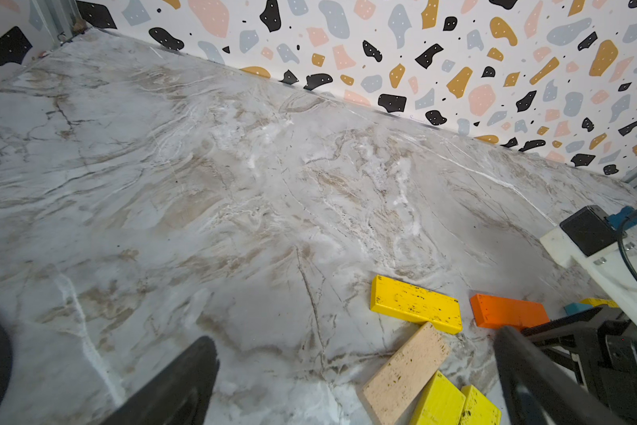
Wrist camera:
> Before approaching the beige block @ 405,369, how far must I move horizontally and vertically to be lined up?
Right 4.9 cm, down 12.9 cm
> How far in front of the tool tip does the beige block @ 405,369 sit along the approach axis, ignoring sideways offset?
About 7.3 cm
